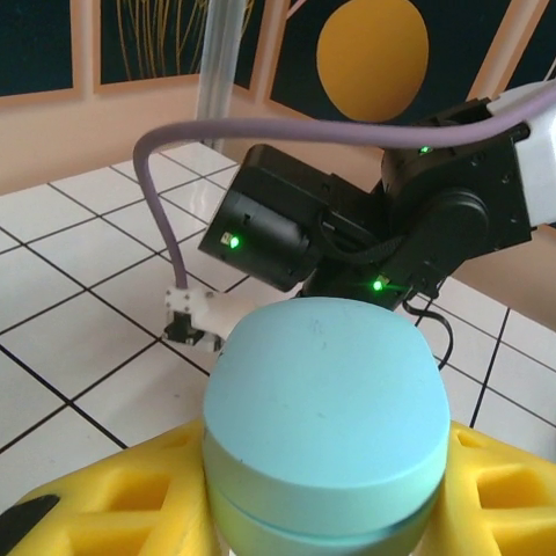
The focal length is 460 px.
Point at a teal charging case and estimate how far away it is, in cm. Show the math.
Position in the image: (327, 410)
Edge pixels: (205, 426), (448, 426)
Span in the image = 448 - 205 = 243 px
Real span ≈ 3.6 cm
Depth = focal length · real span / span in the image = 460 · 3.6 / 243 = 6.8 cm
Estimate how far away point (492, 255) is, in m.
0.72
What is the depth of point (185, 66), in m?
0.75
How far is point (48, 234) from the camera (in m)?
0.52
